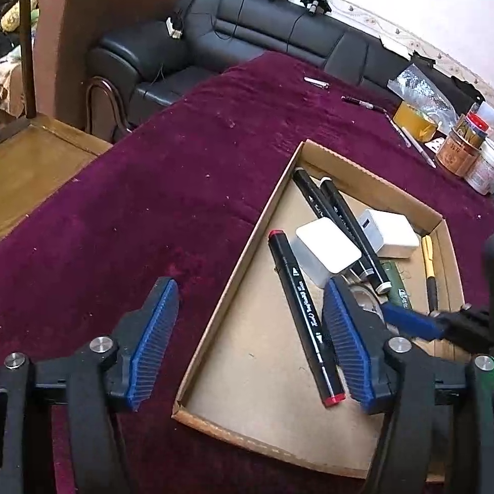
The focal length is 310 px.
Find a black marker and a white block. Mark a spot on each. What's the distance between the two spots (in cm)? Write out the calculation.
Black marker: pixel (320, 357), depth ≈ 18.0 cm
White block: pixel (323, 250), depth ≈ 23.3 cm
Gap in the image plane ≈ 6.5 cm
Depth gap = 23.3 − 18.0 = 5.3 cm
Distance = √(gap in the image plane² + depth gap²) = √(6.5² + 5.3²) = 8.4 cm
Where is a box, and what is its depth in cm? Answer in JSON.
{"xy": [247, 391], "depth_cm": 16.1}
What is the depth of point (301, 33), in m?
1.329
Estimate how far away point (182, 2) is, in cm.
137.4
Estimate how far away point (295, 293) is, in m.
0.213
